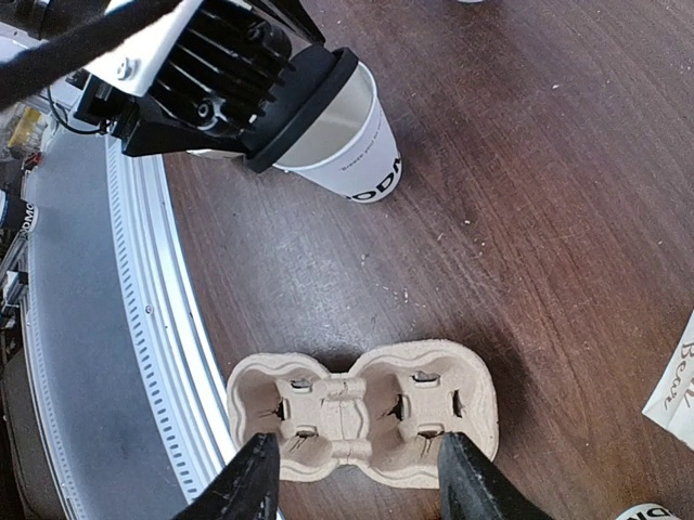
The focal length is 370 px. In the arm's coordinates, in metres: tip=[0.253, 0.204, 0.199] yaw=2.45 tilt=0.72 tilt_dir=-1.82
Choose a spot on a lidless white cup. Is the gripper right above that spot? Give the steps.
Lidless white cup: pixel (345, 152)
Going straight down, the gripper lands at: (444, 379)
Gap right in the image ≈ -0.036 m
Gap up in the image ≈ 0.139 m
Image right, in the arm's axes = (cos(yaw), sin(yaw)) = (cos(2.45), sin(2.45)) = (-0.770, 0.638)
Image up, in the arm's axes = (-sin(yaw), cos(yaw)) = (-0.638, -0.770)
Move = gap right * image right + gap up * image up = -0.036 * (-0.770, 0.638) + 0.139 * (-0.638, -0.770) = (-0.061, -0.130) m
Target = tip + move = (0.253, 0.204) + (-0.061, -0.130) = (0.192, 0.074) m
Length of the move = sqrt((-0.061)^2 + (-0.130)^2) = 0.144 m
Lined up (within 0.02 m)? 0.144 >= 0.02, so no
